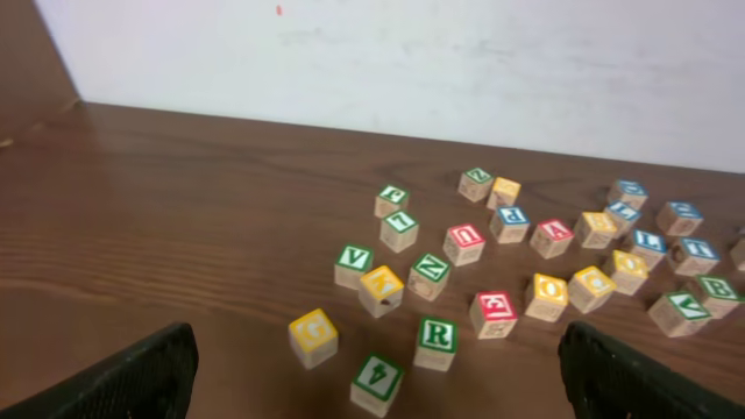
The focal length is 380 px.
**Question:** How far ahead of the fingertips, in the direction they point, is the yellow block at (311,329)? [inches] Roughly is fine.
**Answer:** 6 inches

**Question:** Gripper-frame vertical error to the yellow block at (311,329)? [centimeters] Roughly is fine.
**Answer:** 15 centimeters down

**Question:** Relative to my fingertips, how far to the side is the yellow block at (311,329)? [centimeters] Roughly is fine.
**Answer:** 5 centimeters left

